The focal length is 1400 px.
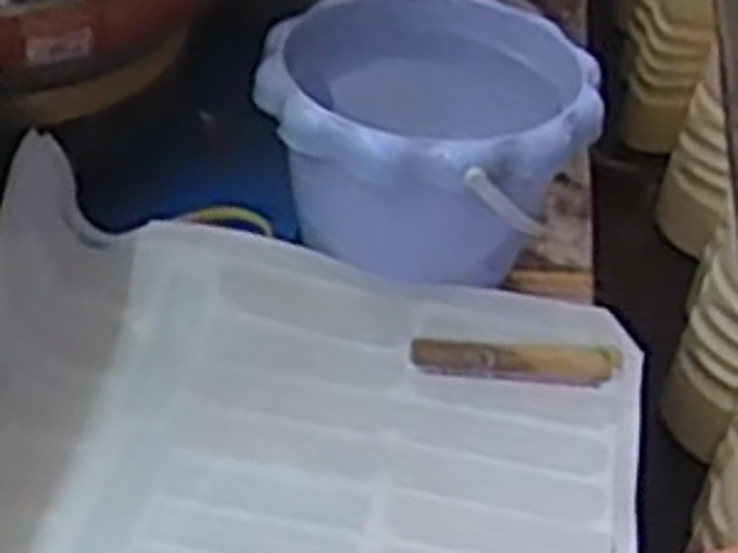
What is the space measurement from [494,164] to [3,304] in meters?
0.22

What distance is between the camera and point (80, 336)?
635mm

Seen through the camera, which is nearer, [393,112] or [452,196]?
[452,196]

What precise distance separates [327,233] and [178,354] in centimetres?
8.9

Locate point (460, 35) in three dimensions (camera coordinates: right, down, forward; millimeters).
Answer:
(46, -122, 711)

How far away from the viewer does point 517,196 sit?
0.61m

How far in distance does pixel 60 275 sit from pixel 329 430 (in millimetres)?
150

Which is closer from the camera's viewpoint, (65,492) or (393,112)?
(65,492)

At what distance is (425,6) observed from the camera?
703mm

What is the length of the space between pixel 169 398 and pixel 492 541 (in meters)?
0.16

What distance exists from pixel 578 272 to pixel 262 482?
0.23m

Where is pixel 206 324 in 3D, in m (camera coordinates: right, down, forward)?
(-0.076, 0.023, 0.652)

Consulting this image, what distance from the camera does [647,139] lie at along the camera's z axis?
1.38m

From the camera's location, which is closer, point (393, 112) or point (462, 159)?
point (462, 159)

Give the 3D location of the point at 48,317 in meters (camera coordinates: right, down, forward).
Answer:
(-0.146, 0.019, 0.632)

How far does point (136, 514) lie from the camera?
567 mm

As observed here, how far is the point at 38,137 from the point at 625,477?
30.8cm

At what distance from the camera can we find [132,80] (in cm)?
65.1

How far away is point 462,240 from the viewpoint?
634 mm

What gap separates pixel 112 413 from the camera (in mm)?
610

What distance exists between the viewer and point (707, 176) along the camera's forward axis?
1163 millimetres
